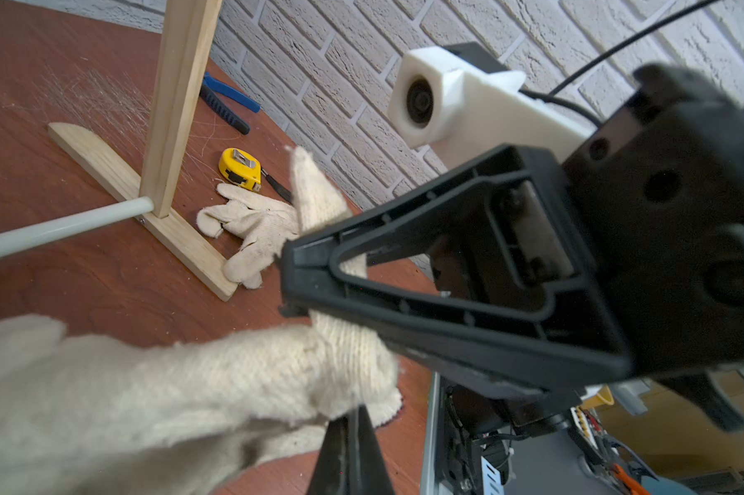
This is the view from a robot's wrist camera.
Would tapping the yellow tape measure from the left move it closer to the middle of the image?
yes
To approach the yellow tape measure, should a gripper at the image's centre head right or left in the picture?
left
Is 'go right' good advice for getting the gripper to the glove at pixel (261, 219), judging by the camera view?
no
